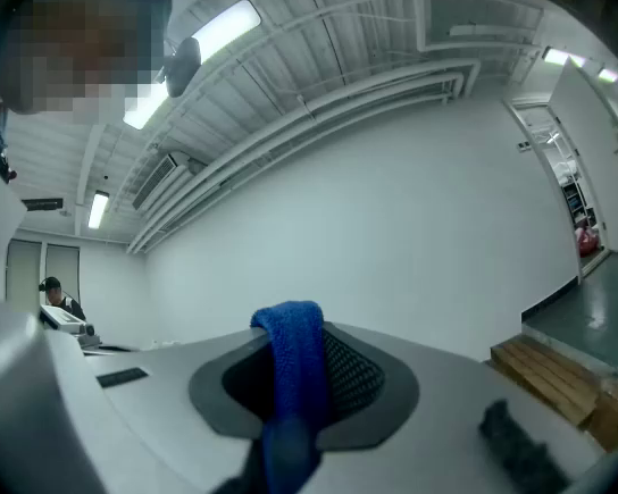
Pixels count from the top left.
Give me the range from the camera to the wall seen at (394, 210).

1313mm

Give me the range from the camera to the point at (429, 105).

1191mm

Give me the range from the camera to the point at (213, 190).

2047mm

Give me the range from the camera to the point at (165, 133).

1229mm

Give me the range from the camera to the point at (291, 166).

1735mm

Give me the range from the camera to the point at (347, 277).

1428mm

